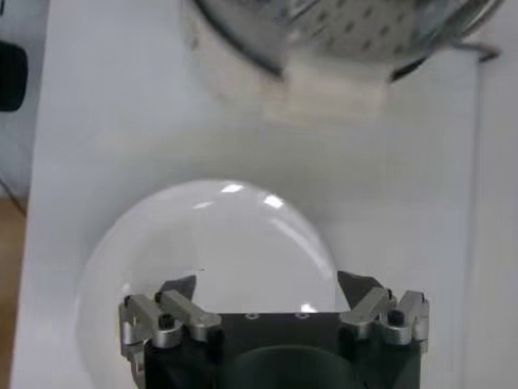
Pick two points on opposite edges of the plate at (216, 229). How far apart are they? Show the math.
Physical size ~ 29.2 cm
Opposite edges: (76, 316), (310, 227)
Size in the image = sqrt((310 - 76)**2 + (316 - 227)**2) = 250 px
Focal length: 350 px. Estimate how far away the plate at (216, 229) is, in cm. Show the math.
Depth = focal length * physical size / size in the image = 350 * 29.2 / 250 = 40.9 cm
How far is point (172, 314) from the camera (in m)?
0.17
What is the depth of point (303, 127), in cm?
46.6
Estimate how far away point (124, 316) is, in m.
0.18
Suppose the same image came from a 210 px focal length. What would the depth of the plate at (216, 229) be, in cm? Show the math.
Depth = focal length * physical size / size in the image = 210 * 29.2 / 250 = 24.5 cm
